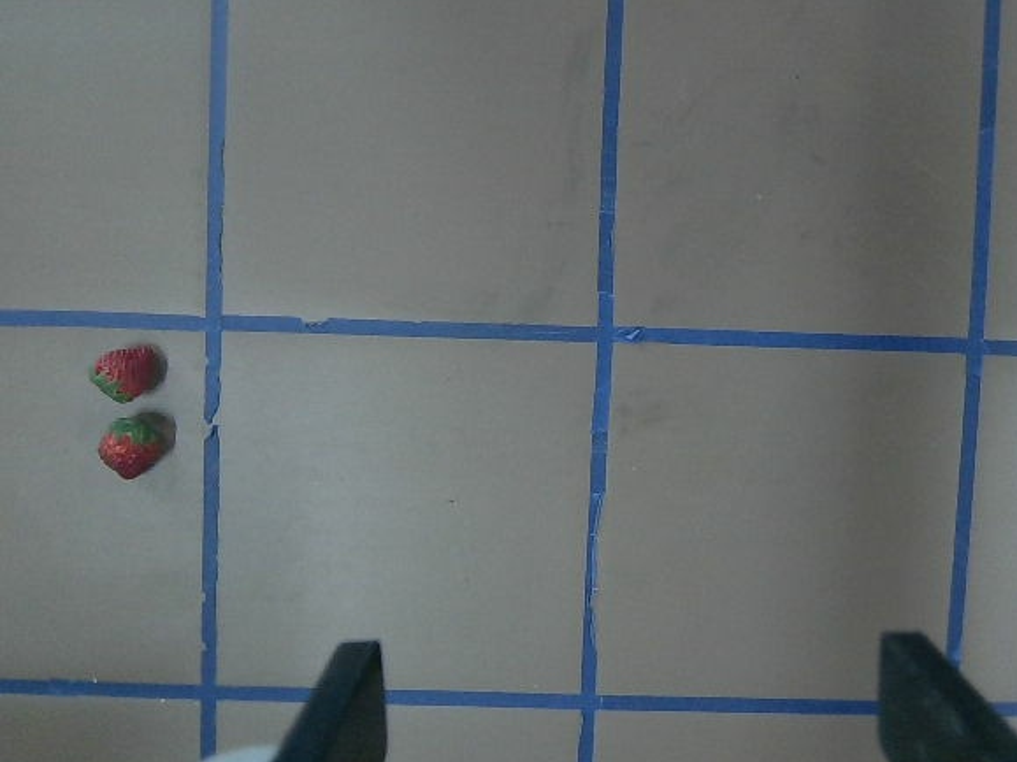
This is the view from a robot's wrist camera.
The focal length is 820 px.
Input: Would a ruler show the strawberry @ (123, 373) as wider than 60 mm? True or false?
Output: false
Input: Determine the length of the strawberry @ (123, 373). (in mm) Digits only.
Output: 41
